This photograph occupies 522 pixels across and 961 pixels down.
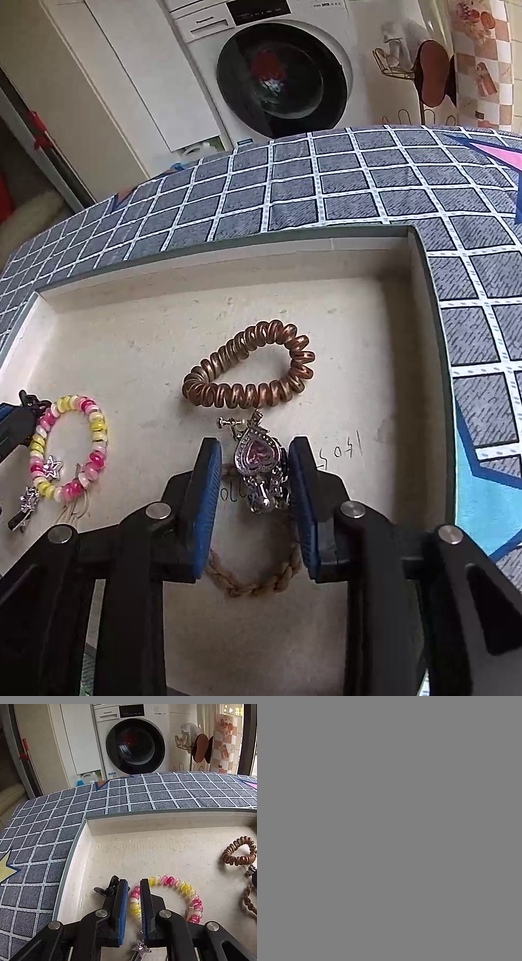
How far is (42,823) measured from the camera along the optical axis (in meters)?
0.289

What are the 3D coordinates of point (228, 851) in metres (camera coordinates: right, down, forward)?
(0.123, 0.022, 0.159)

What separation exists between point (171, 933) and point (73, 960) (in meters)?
0.044

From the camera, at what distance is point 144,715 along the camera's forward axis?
97.4 centimetres

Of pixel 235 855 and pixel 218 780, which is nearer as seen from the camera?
pixel 235 855

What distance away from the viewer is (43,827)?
0.904 ft

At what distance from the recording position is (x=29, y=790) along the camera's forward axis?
1.021 m

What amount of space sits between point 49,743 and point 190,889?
110.7 centimetres

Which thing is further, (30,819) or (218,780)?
(218,780)

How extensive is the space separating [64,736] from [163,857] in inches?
52.20

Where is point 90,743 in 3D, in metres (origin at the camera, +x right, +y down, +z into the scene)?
(-0.327, -0.764, 1.131)

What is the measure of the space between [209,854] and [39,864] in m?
0.243

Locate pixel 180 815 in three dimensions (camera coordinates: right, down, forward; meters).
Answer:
(0.072, -0.024, 0.203)

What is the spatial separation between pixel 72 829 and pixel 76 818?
0.104 feet

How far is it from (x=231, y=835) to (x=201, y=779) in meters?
0.213

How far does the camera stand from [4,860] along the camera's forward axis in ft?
0.728

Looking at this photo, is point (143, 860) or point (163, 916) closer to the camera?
point (163, 916)

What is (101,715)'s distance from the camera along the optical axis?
0.954m

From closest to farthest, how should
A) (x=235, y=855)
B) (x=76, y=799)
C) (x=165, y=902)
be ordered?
(x=165, y=902), (x=235, y=855), (x=76, y=799)

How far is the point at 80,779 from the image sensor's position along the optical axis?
1347 mm

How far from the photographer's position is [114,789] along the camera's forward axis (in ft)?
1.120

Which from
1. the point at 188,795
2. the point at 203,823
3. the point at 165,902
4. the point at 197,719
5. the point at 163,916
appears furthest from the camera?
the point at 197,719

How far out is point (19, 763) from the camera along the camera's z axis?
0.854 m
